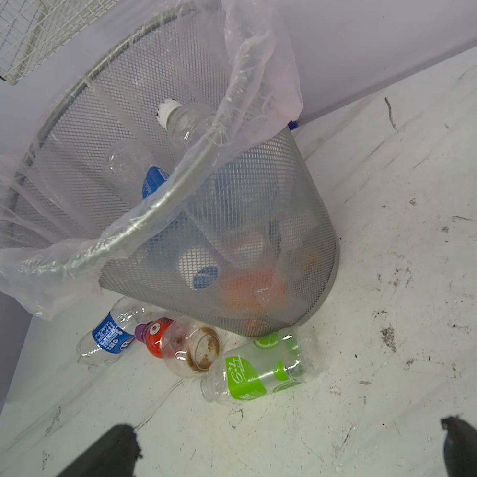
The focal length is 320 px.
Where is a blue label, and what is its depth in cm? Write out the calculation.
Location: (110, 335)
Edge pixels: (99, 324), (124, 349)
Size in the image = sqrt((124 - 99)**2 + (349 - 324)**2) = 35 px
Actual size ~ 5.4 cm
Distance = focal length * actual size / size in the image = 320 * 5.4 / 35 = 49.4 cm
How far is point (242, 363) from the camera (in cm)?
37.2
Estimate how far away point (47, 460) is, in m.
0.528
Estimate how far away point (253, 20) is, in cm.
21.3
